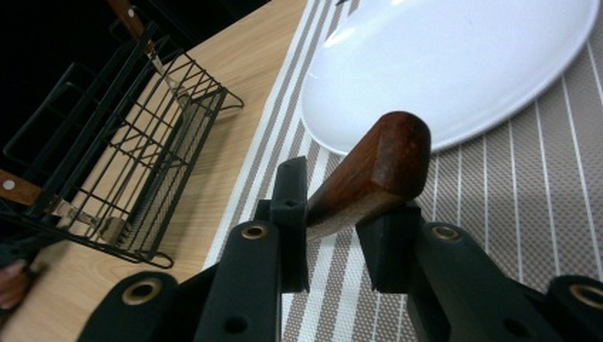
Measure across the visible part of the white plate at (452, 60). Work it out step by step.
Real size ≈ 18.8 cm
Edges: (306, 76), (556, 76)
Apparent size = 556 - 306 = 250 px
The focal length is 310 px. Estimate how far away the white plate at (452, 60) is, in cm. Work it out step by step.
Depth = focal length × real size / apparent size = 310 × 18.8 / 250 = 23.3 cm
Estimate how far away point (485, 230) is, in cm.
15.3
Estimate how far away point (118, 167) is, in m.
0.552
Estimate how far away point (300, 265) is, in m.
0.082
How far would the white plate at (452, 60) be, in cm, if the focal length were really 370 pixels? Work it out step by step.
Depth = focal length × real size / apparent size = 370 × 18.8 / 250 = 27.8 cm
